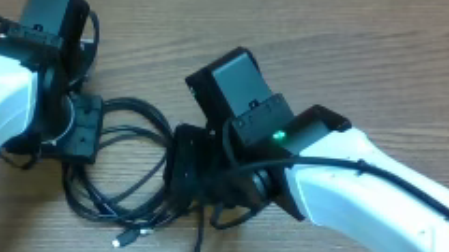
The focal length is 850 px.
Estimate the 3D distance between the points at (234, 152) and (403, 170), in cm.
19.8
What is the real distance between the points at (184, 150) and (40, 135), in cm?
13.7
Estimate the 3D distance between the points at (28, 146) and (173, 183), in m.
0.155
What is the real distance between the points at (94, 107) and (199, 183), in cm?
13.3
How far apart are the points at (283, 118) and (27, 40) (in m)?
0.220
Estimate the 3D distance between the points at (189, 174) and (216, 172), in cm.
4.0
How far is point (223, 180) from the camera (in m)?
0.768
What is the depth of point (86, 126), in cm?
85.0
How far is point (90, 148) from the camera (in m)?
0.844
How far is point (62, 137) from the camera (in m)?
0.833
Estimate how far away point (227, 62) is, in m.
0.698
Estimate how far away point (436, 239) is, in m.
0.500
